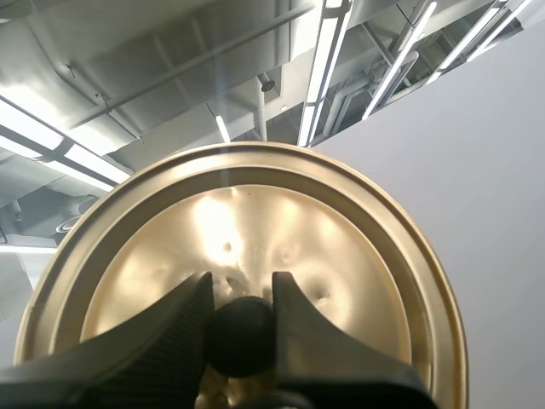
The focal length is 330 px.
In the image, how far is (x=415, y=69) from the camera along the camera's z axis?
3862 mm

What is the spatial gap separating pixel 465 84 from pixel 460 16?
3.32 metres

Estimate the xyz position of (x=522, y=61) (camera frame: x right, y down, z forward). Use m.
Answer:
(0.347, -0.195, 0.465)

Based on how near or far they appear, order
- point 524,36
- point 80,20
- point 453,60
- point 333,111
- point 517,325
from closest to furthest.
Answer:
1. point 517,325
2. point 524,36
3. point 80,20
4. point 453,60
5. point 333,111

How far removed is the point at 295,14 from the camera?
219.3cm

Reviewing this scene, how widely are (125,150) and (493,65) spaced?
2.86m

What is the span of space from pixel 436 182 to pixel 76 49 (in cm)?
182.5

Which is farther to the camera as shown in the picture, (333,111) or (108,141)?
(333,111)

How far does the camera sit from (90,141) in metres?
2.30

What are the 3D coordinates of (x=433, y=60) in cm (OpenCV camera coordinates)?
(176.2, -157.2, 371.0)

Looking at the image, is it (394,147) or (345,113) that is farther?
(345,113)

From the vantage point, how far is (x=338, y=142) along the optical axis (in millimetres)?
441

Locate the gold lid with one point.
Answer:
(256, 231)

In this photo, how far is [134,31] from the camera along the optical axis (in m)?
1.69

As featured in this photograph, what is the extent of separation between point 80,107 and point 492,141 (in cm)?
215.8

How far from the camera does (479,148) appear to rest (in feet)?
1.44

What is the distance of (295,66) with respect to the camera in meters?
3.06

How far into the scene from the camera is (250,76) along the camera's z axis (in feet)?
8.59
